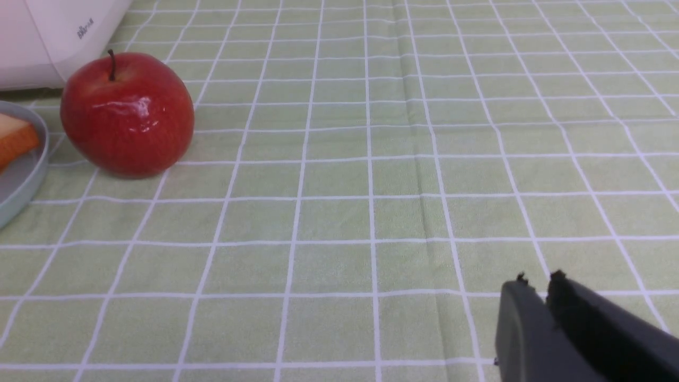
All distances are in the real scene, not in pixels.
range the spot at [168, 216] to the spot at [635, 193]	30.0 cm
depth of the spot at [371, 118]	38.5 cm
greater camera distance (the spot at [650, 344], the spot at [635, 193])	The spot at [635, 193]
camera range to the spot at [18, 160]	34.1 cm
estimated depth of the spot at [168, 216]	31.1 cm
